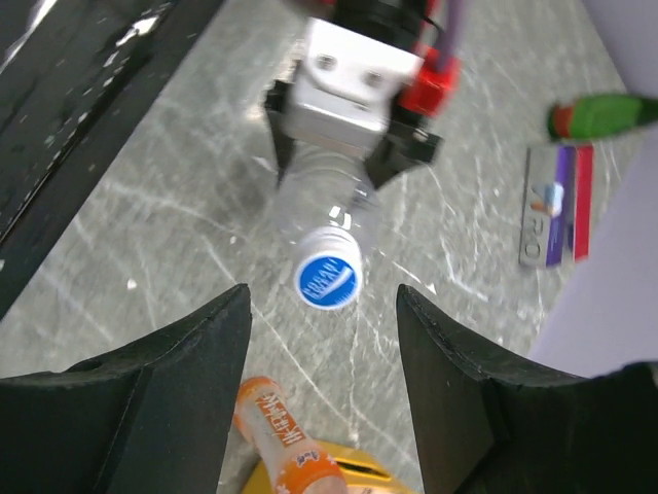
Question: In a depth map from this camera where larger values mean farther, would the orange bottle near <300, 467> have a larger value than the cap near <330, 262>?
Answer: Yes

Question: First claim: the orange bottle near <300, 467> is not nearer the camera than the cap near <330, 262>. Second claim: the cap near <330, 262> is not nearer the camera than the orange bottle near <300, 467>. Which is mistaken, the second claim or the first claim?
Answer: The second claim

